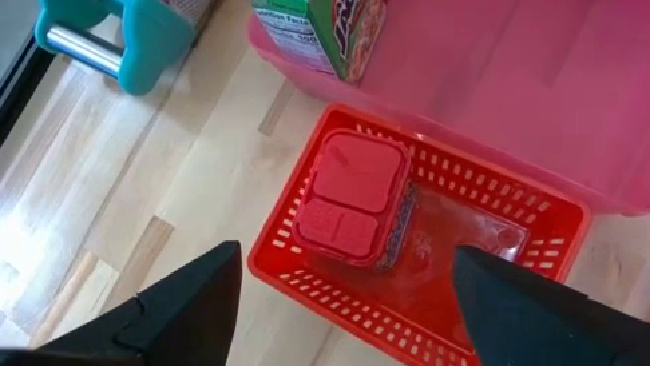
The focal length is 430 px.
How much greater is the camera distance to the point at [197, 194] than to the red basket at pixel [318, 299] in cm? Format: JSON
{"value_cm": 8.8}
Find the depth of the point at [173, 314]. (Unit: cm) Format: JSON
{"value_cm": 6.7}
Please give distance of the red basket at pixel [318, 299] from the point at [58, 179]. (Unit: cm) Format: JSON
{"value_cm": 26.8}
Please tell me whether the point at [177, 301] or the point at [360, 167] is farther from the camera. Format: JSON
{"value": "point at [360, 167]"}
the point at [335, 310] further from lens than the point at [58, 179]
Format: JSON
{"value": false}
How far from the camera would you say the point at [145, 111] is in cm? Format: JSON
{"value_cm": 36.1}
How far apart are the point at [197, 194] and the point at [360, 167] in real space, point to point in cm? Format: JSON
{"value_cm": 16.3}
